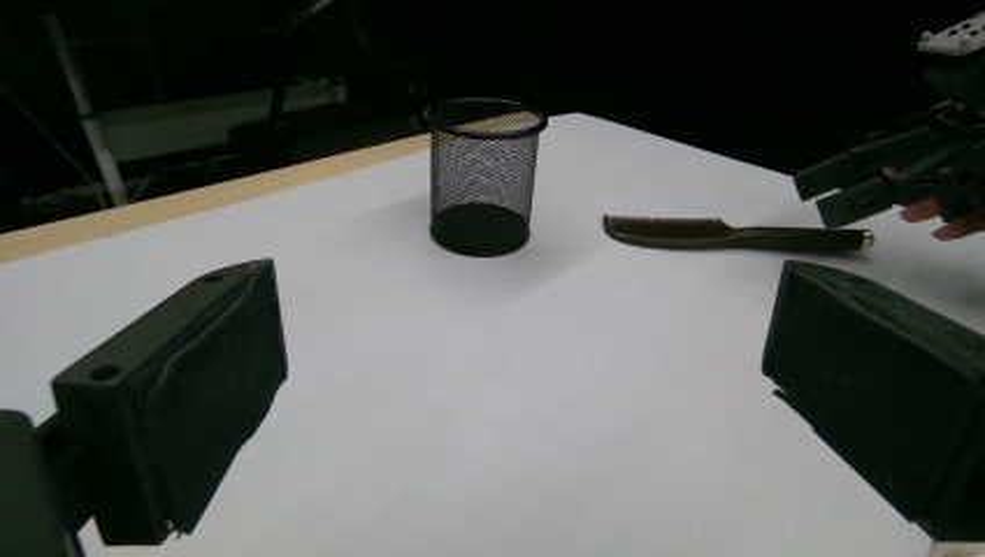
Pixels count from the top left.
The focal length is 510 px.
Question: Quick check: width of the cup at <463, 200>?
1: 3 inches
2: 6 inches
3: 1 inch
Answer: 1

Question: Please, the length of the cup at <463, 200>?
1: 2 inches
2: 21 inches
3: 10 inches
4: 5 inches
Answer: 4

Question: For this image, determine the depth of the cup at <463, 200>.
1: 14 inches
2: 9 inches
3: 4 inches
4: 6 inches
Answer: 1

